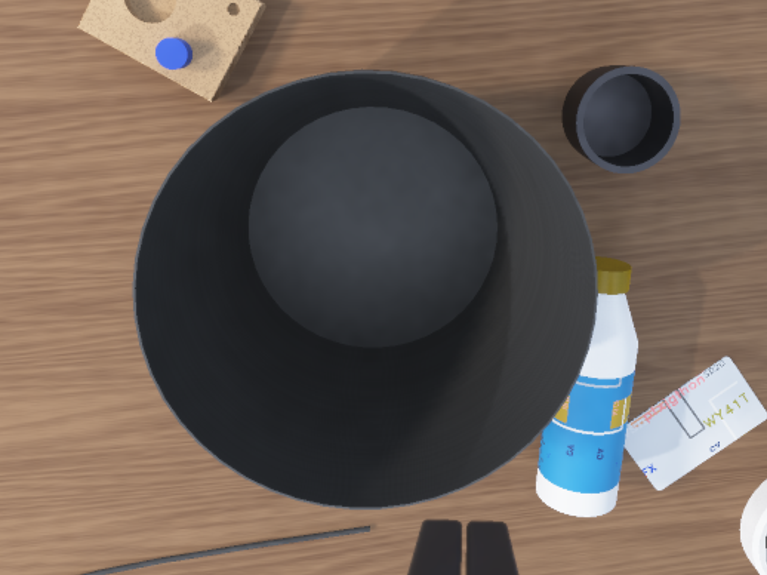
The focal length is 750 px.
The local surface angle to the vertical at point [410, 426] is 10°.
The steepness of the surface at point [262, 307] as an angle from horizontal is 69°.
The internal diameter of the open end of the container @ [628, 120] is 48 mm.
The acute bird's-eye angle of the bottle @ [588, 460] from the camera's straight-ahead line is 3°.
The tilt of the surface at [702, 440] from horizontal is 0°.
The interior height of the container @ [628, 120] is 32 mm.
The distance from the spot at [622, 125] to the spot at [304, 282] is 201 mm.
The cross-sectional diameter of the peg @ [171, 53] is 15 mm.
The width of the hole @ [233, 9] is 6 mm.
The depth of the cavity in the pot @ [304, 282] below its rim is 123 mm.
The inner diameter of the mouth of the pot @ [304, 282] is 185 mm.
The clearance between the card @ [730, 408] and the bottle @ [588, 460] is 13 mm.
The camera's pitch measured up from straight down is 18°.
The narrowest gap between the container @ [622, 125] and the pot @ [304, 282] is 38 mm.
